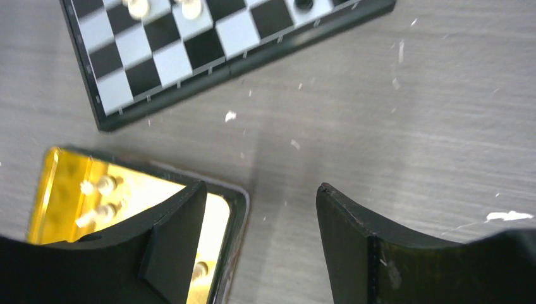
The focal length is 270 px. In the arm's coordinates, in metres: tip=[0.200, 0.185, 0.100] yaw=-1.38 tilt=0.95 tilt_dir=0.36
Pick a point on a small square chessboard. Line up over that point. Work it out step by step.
Small square chessboard: pixel (153, 59)
Where the gripper would land: (284, 181)
Offset right in the image ~ -0.117 m
Offset up in the image ~ 0.111 m
Image right, in the arm's axes = (cos(yaw), sin(yaw)) = (cos(-1.38), sin(-1.38)) = (0.190, -0.982)
Image up, in the arm's axes = (-sin(yaw), cos(yaw)) = (0.982, 0.190)
Move = offset right * image right + offset up * image up = -0.117 * (0.190, -0.982) + 0.111 * (0.982, 0.190) = (0.087, 0.136) m
Target = tip + move = (0.200, 0.185) + (0.087, 0.136) = (0.287, 0.321) m
Distance to move = sqrt(0.087**2 + 0.136**2) = 0.161 m
Lined up before the move (within 0.02 m)? 0.161 >= 0.02, so no
